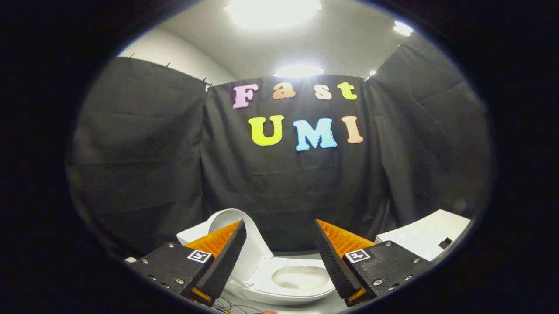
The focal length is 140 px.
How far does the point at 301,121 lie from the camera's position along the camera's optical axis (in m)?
1.19

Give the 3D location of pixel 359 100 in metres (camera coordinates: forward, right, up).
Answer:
(1.203, 0.782, 0.738)

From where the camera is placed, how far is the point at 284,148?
116.0 centimetres

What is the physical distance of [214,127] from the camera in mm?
1185

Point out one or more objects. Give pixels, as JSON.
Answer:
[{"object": "toilet", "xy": [288, 283]}]

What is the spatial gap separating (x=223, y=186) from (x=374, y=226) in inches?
52.60

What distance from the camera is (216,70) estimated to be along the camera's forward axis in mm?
2217

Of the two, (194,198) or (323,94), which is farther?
(323,94)

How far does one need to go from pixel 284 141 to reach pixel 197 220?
1.04 metres

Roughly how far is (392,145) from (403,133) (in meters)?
0.15

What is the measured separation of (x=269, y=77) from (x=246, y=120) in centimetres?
69.5

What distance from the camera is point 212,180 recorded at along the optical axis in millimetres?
1073

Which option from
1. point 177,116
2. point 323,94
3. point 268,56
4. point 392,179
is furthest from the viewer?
point 268,56

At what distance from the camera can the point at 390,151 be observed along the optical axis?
89.9cm

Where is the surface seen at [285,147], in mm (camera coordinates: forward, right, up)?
(1161, 14, 144)

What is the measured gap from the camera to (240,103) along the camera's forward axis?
4.281 ft

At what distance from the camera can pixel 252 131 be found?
1.22 meters

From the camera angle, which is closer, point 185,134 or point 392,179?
point 392,179
